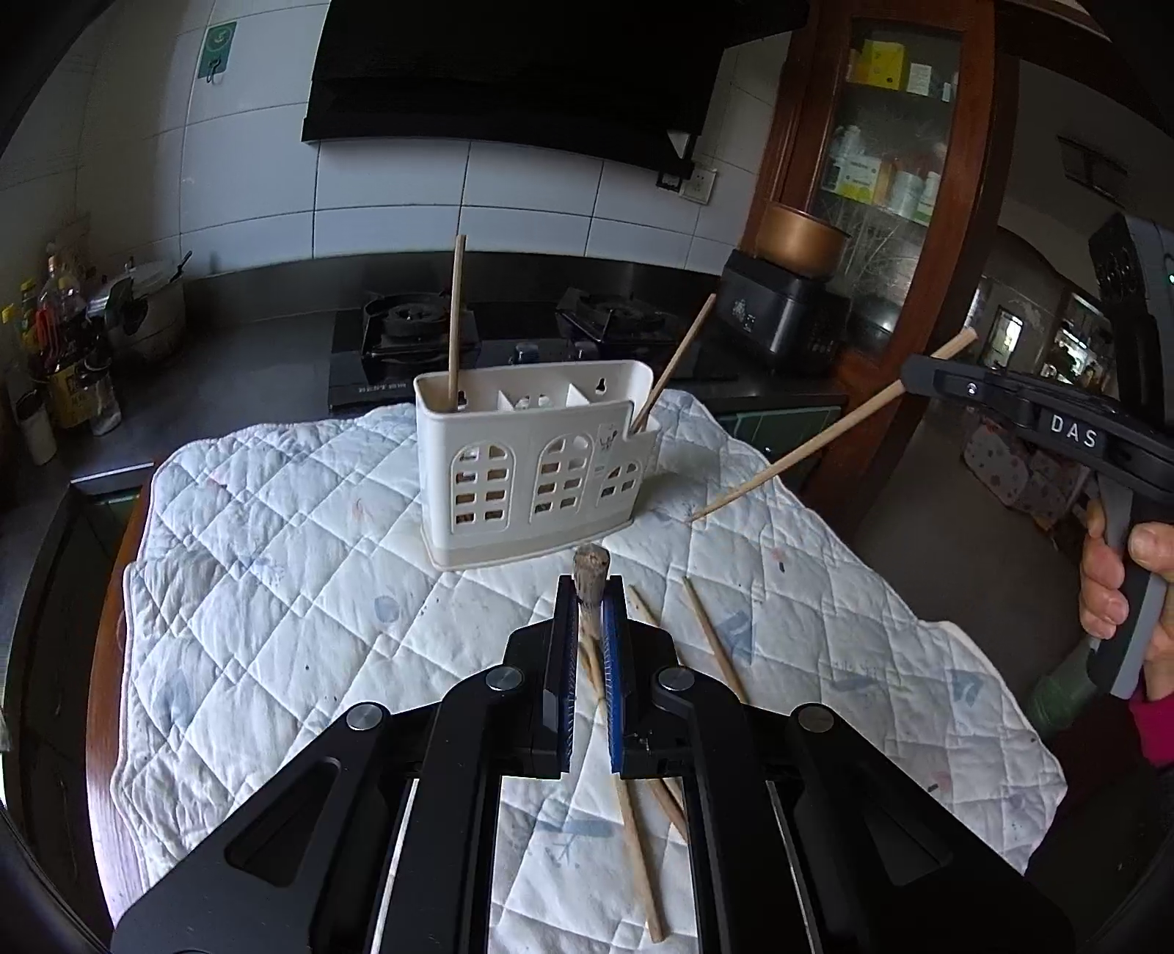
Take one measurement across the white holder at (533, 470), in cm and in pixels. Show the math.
Physical size ≈ 15.8 cm
Edge pixels: (531, 364), (546, 552)
Size in pixels = √((546 - 531)² + (552 - 364)²) = 189 px
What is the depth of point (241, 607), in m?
0.265
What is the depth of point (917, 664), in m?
0.333
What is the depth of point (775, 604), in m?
0.385
